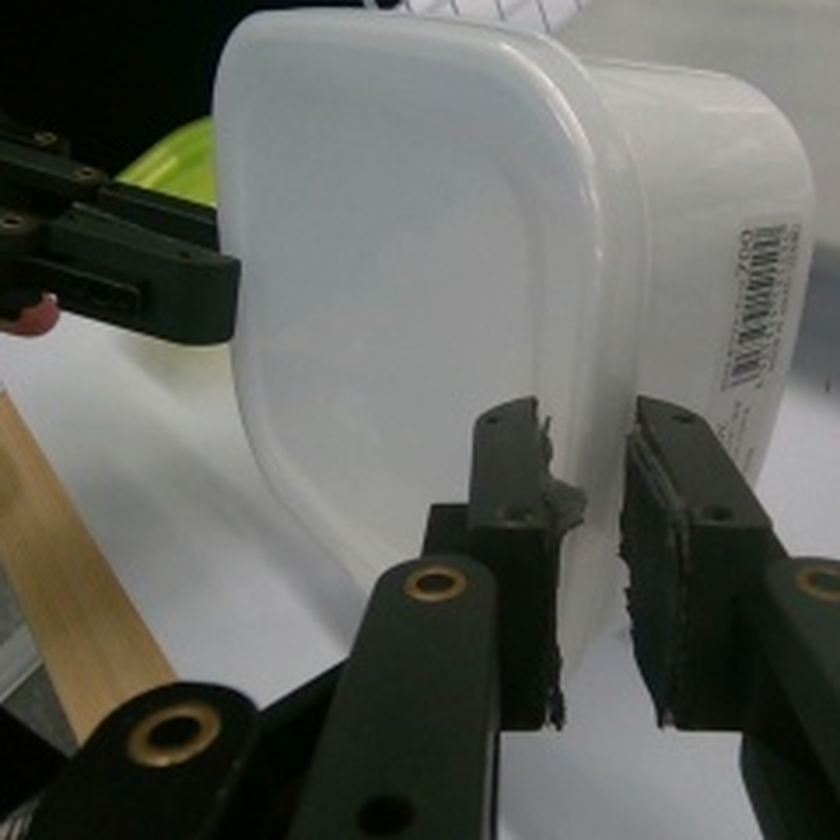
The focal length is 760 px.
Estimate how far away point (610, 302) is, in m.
0.10
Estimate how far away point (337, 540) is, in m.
0.20
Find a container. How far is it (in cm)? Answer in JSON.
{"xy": [512, 215], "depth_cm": 11.7}
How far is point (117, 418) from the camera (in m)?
0.34
